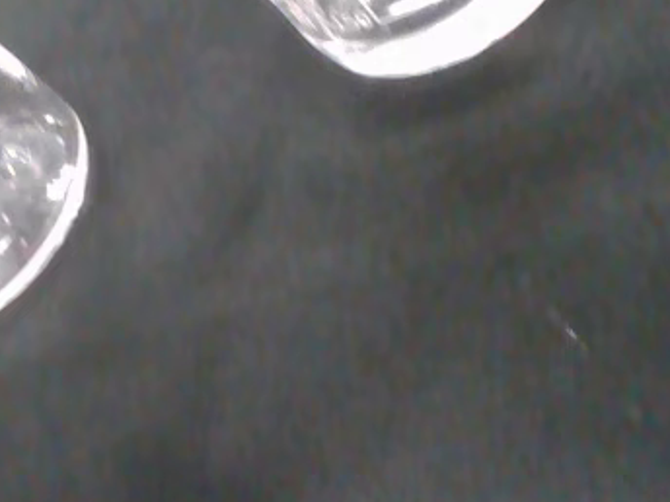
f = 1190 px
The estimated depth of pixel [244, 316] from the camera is 8.4 inches.
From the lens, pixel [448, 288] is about 7.6 inches away.
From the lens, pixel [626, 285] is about 7.0 inches away.
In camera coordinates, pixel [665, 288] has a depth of 6.8 inches.
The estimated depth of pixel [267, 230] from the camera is 8.7 inches.
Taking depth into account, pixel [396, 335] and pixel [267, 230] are 1.6 inches apart.
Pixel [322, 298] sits 8.1 inches from the camera.
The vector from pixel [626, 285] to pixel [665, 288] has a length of 0.2 inches.
